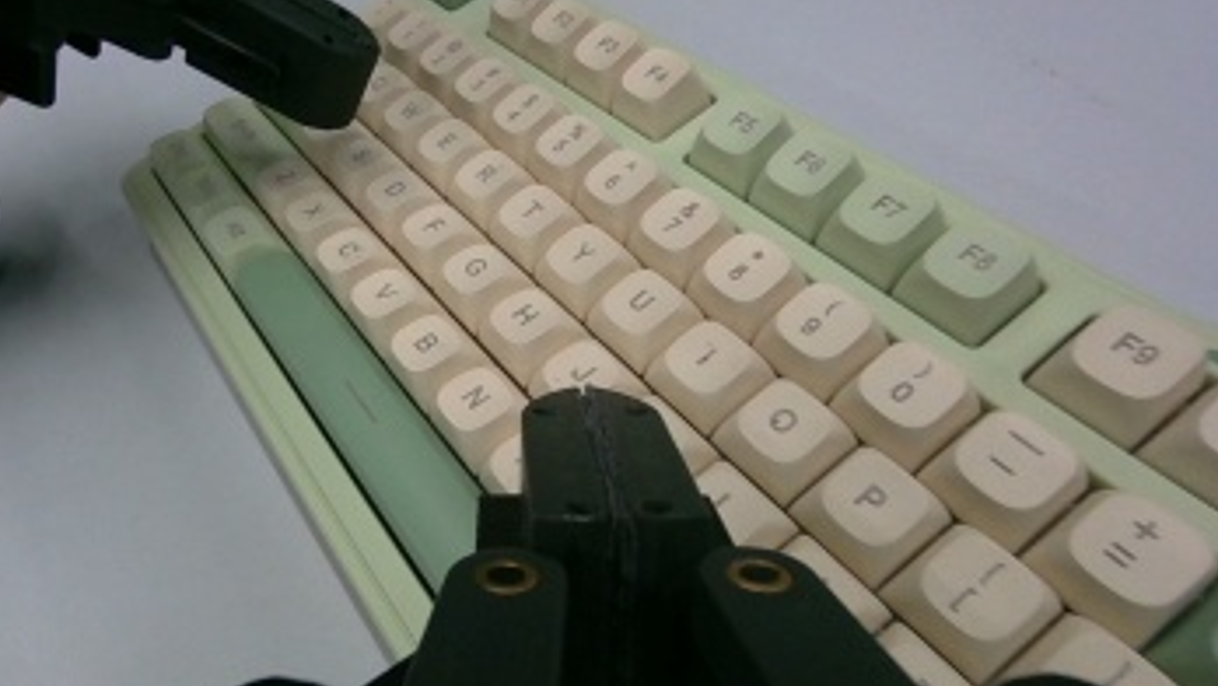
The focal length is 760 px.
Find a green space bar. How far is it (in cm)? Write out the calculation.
Pixel: (411, 477)
Edge pixels: (327, 431), (397, 384)
Apparent size = √((397 − 327)² + (431 − 384)²) = 84 px
Actual size ≈ 1.7 cm
Distance = focal length × actual size / apparent size = 760 × 1.7 / 84 = 15.4 cm
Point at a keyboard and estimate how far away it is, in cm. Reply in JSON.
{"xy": [964, 428], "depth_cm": 12.5}
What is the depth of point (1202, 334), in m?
0.13
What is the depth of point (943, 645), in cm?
11.0
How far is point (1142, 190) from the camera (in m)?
0.18
